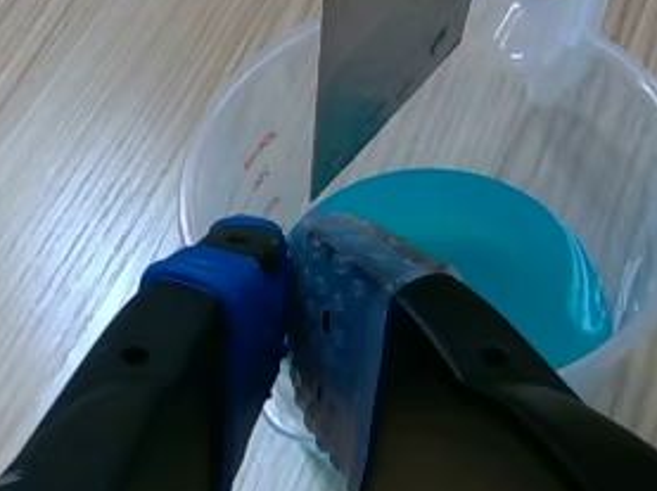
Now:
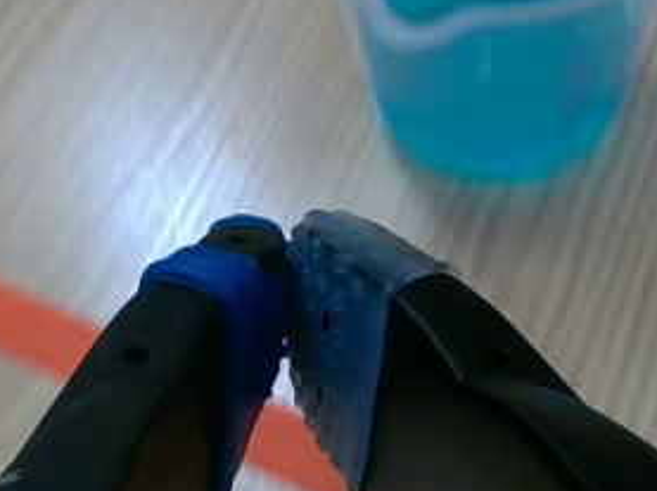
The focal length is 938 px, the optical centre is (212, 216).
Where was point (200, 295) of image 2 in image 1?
on the gripper
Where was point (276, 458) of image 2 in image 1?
out of view
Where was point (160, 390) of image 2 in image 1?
on the gripper
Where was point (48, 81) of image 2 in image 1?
out of view
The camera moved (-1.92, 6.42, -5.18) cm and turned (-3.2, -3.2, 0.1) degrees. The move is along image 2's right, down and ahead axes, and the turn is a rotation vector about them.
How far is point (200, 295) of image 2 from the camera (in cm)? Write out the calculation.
In image 1: it moves with the camera, so can't triangulate
Depth ≈ 10.2 cm
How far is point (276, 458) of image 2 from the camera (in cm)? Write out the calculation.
In image 1: out of view, so can't triangulate
Depth ≈ 24.8 cm
